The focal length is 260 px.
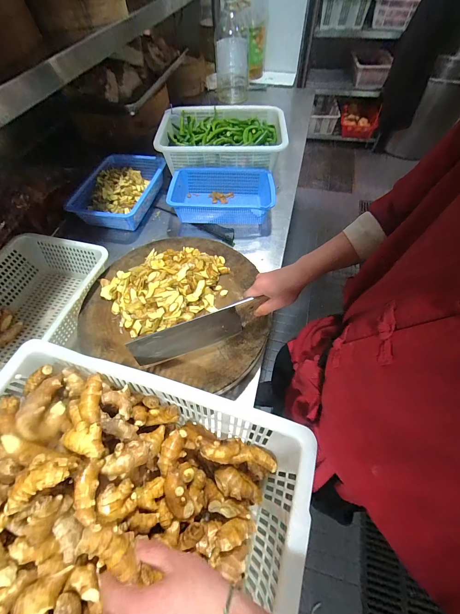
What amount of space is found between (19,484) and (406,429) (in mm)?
405

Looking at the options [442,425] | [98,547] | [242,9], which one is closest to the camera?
[442,425]

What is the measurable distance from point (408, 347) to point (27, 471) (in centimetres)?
42.6

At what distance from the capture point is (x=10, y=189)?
29.07 inches

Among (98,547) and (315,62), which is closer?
(98,547)

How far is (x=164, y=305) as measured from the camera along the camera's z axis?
1.785 ft

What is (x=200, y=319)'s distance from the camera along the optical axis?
467 mm

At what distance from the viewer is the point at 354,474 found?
0.270 meters

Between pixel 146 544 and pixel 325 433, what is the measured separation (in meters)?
0.237

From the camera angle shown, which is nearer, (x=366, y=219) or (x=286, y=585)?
(x=286, y=585)

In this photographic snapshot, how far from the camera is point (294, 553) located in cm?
28.9

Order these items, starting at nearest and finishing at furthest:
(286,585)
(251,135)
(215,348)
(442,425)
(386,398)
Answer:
(442,425), (386,398), (286,585), (215,348), (251,135)

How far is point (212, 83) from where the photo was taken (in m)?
1.414

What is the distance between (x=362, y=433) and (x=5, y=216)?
3.268 ft

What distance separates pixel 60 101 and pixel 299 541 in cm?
130.6

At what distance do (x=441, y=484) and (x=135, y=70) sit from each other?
1.537 metres

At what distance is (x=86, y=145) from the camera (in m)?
1.123

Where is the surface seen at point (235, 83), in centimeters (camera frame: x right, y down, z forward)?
(2.7, -111.5, 129.9)

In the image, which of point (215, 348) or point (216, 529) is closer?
point (216, 529)

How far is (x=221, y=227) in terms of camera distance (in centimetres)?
80.1

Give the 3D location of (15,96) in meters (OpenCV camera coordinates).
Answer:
(-0.373, -0.365, 0.452)

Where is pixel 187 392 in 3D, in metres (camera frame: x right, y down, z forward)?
(-0.063, 0.126, 0.386)

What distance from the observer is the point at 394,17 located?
5.885 ft
